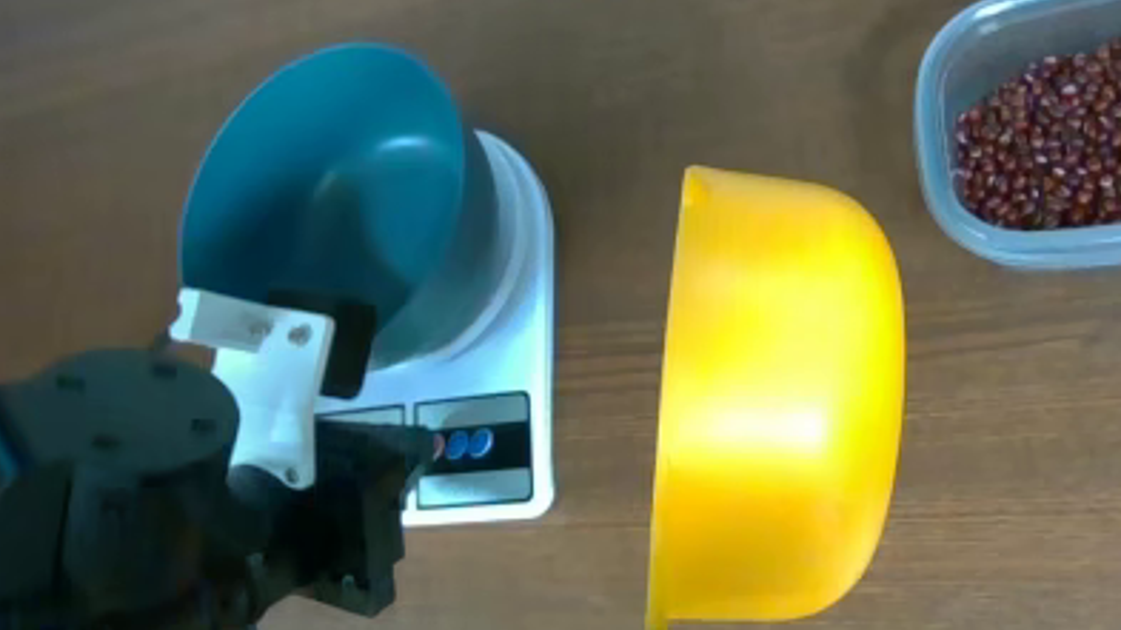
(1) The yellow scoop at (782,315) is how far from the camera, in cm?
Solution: Roughly 10.0 cm from the viewpoint.
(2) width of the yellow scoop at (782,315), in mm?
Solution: I'd put it at 27 mm.
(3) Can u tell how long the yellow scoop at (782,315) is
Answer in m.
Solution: It comes to about 0.052 m.
